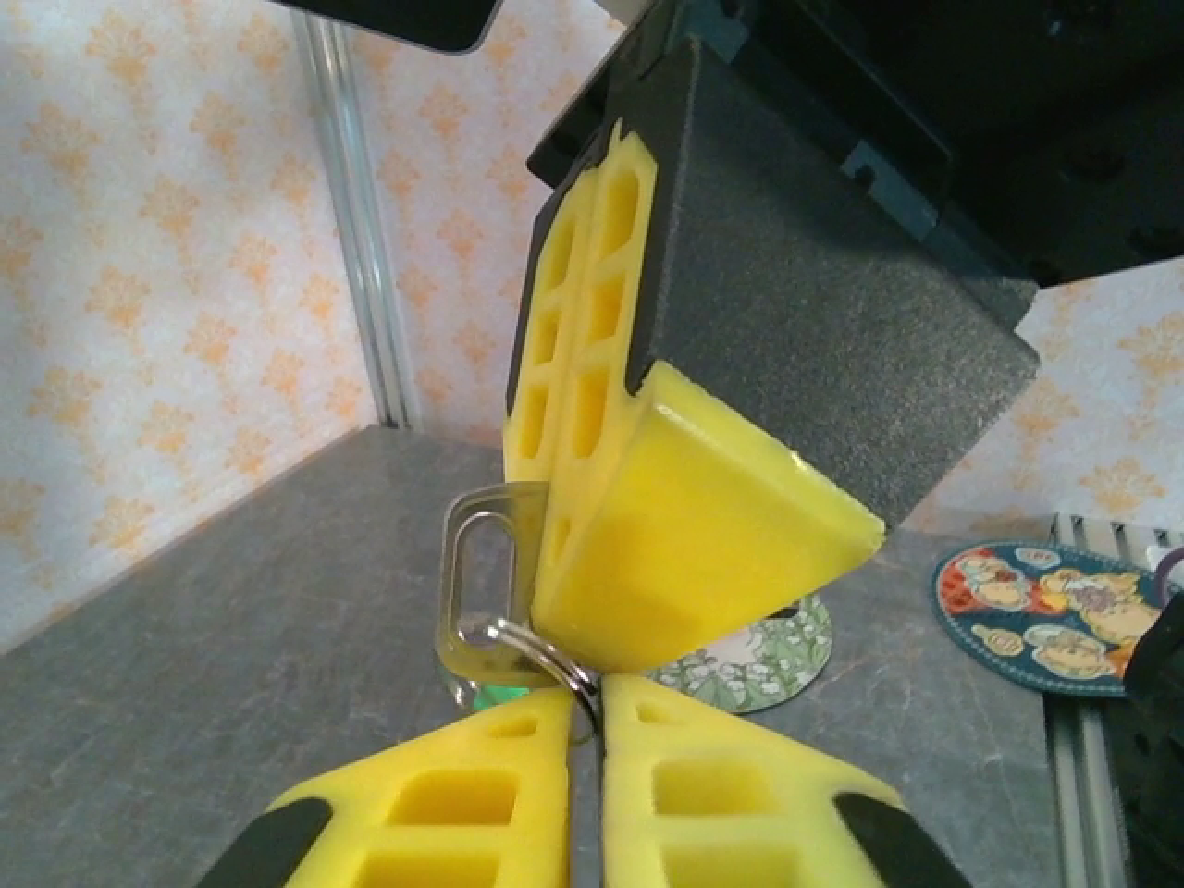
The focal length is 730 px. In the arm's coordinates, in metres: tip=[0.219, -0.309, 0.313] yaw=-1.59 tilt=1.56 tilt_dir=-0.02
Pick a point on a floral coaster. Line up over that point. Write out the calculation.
Floral coaster: pixel (763, 652)
Going straight down, the gripper lands at: (592, 715)
Offset right in the image ≈ 0.104 m
Offset up in the image ≈ 0.325 m
Image right, in the arm's axes = (cos(yaw), sin(yaw)) = (cos(-1.59), sin(-1.59)) = (-0.019, -1.000)
Image up, in the arm's axes = (-sin(yaw), cos(yaw)) = (1.000, -0.019)
Move = offset right · image right + offset up · image up = 0.104 · (-0.019, -1.000) + 0.325 · (1.000, -0.019) = (0.323, -0.110) m
Target = tip + move = (0.219, -0.309) + (0.323, -0.110) = (0.542, -0.419) m
Length of the move = √(0.323² + (-0.110)²) = 0.341 m
Lined up already (within 0.02 m)? 0.341 ≥ 0.02, so no
